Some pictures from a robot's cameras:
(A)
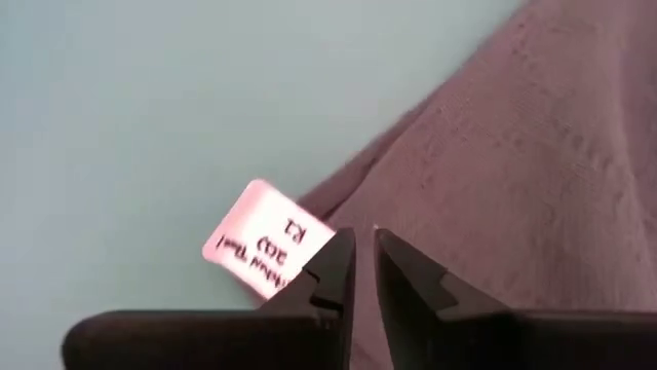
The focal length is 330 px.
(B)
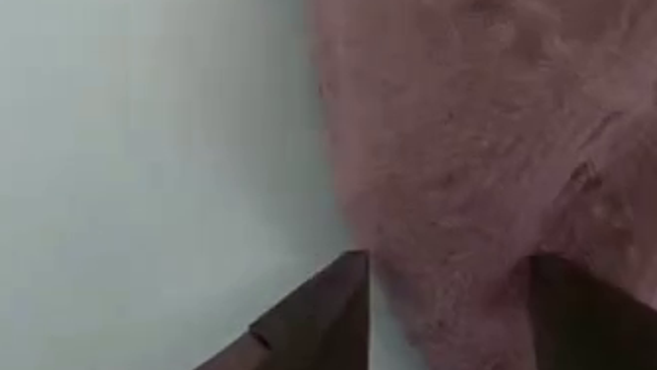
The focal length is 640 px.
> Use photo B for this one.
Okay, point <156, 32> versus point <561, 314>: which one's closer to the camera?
point <561, 314>
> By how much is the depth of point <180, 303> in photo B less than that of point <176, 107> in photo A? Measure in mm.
32 millimetres
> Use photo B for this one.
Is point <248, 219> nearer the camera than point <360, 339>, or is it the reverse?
point <360, 339>
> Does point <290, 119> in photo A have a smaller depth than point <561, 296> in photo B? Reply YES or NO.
NO
